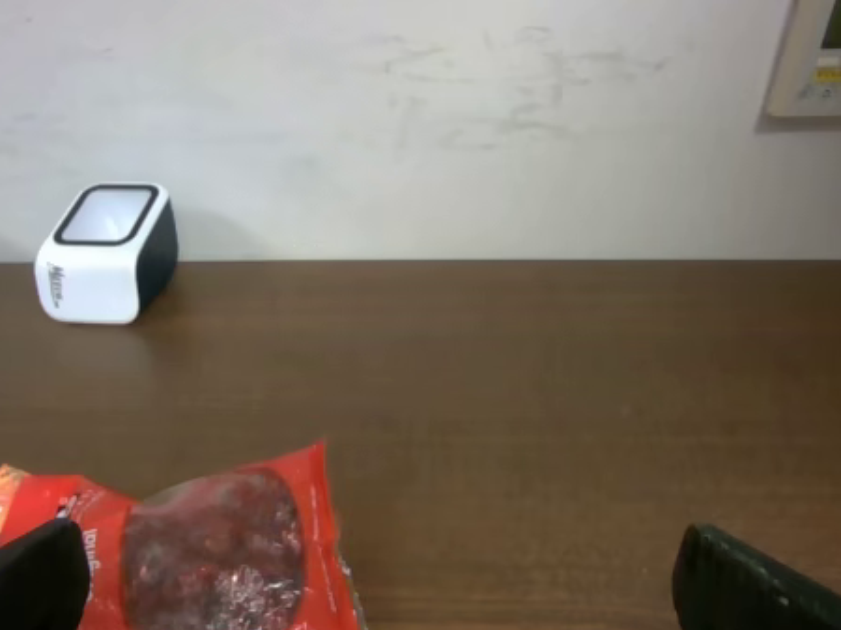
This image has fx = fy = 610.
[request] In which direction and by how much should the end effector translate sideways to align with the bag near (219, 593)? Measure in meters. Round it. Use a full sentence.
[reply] The lateral offset of the bag near (219, 593) from the gripper fingertips is 0.07 m to the left.
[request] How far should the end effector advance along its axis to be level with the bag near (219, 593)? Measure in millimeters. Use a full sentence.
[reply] The remaining forward travel before the fingers are even with the bag near (219, 593) is 107 mm.
